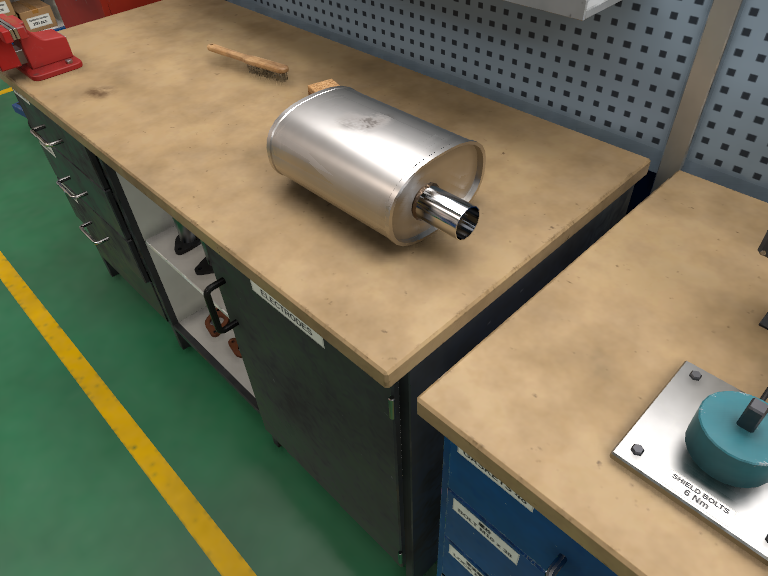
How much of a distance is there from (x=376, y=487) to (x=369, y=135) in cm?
65.4

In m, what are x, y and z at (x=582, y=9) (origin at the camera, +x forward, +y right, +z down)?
(0.856, 0.292, -0.410)

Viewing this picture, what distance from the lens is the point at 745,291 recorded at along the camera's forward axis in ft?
2.697

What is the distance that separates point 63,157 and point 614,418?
1.602 m

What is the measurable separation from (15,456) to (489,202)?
1.525m

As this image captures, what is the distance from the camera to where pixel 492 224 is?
37.67 inches

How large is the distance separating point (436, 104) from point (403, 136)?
1.368 feet

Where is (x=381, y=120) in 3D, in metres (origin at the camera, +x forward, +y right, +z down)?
(0.939, -0.004, -0.270)

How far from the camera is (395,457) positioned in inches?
37.87

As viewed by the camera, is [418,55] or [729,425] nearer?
[729,425]

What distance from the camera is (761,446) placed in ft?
1.910

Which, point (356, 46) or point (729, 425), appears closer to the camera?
point (729, 425)

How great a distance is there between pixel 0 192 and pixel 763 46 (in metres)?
2.922

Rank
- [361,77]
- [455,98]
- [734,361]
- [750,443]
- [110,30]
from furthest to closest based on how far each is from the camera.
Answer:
[110,30]
[361,77]
[455,98]
[734,361]
[750,443]

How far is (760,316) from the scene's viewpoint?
787 millimetres

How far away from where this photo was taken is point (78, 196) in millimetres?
1634

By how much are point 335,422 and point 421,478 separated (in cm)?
18.8

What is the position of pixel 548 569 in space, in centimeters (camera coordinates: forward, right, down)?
(70.3, 19.9, 34.1)

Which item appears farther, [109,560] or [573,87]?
[109,560]

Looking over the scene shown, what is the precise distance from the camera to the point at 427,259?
35.45 inches

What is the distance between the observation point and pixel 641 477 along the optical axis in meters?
0.622

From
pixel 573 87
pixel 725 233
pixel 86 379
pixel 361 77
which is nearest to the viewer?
pixel 725 233

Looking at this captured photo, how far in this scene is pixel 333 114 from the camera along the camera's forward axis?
96.2 cm
